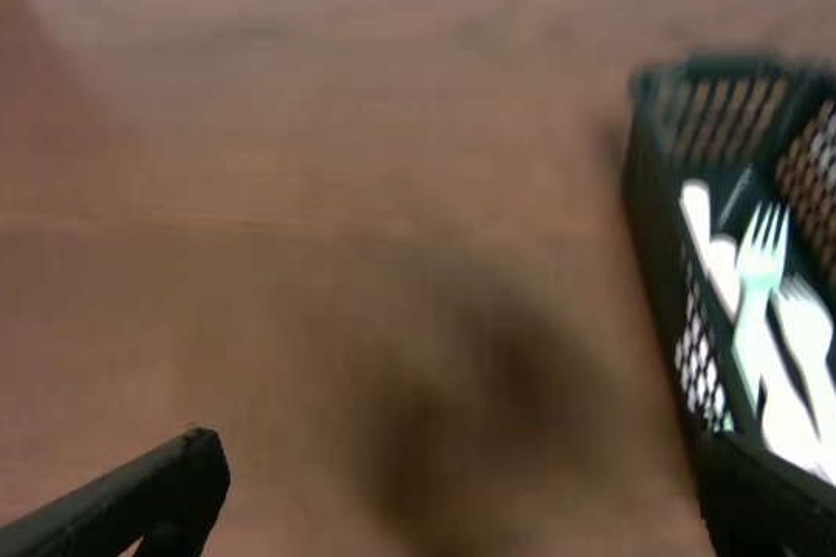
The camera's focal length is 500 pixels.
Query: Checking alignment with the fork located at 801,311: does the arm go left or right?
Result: Right
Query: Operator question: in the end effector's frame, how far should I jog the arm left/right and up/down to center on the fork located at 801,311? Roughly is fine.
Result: Right: 21 cm, down: 8 cm
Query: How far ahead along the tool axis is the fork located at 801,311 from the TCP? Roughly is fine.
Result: 19 cm
